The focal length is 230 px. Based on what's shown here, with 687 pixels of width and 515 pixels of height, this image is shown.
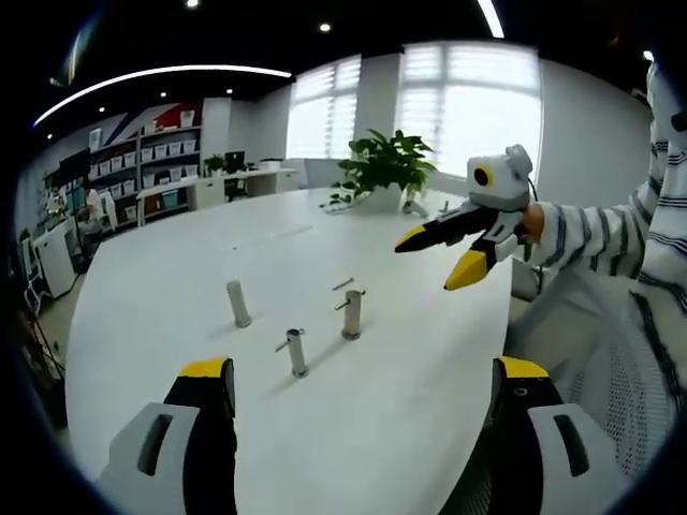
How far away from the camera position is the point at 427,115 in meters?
2.185

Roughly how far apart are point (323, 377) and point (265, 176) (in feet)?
11.582

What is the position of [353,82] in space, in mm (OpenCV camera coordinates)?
(-91, -2738, 2653)

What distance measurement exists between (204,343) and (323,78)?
4.291m

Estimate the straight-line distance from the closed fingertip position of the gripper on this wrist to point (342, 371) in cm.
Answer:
14.2

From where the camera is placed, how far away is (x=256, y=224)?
2.228ft

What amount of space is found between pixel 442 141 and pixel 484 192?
248.6 cm

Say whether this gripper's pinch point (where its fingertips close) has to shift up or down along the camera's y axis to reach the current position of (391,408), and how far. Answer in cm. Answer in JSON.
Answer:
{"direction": "down", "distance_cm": 9.1}

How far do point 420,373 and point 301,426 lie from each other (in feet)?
0.484

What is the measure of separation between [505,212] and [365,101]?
318.2 centimetres

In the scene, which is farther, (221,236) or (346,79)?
(346,79)

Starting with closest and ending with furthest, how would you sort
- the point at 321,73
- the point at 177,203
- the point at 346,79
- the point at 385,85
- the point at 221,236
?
the point at 221,236
the point at 385,85
the point at 346,79
the point at 321,73
the point at 177,203

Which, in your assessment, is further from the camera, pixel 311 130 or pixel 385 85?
pixel 311 130

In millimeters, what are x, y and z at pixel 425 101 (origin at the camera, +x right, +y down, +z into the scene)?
(780, -1916, 2126)

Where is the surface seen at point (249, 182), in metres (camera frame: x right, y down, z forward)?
(-1.927, -1.406, 3.492)

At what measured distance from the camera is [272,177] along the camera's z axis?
9.922ft

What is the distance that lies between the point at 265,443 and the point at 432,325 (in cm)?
27.2

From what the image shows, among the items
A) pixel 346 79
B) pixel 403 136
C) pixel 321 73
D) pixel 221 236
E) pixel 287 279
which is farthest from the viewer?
pixel 321 73

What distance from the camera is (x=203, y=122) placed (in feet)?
11.251

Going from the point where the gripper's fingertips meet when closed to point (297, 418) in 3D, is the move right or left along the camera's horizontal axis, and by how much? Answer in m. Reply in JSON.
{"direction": "left", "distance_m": 0.063}

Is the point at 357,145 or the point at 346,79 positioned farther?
the point at 346,79

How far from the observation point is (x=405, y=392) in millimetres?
218

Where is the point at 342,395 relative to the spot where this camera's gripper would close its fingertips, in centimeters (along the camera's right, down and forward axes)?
(-2.1, 8.0, 9.5)

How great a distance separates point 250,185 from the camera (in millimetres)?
3482

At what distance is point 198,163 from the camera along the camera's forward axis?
3.670 metres

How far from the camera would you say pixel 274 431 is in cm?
16.0

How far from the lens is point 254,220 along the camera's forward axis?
0.721 meters
